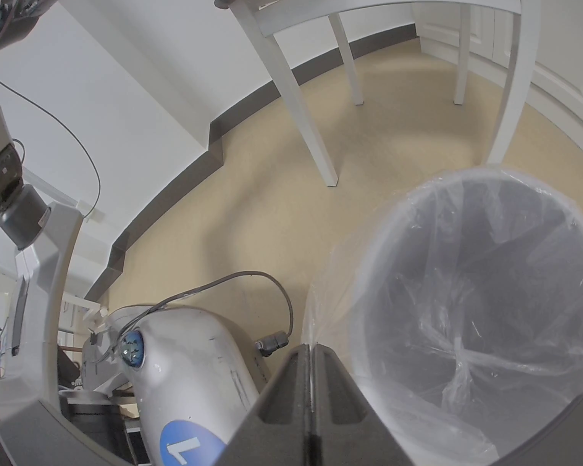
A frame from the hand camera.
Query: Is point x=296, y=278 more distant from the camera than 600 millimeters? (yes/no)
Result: no
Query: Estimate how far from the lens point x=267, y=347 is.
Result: About 272 millimeters.
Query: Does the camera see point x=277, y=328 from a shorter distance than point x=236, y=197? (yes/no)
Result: yes
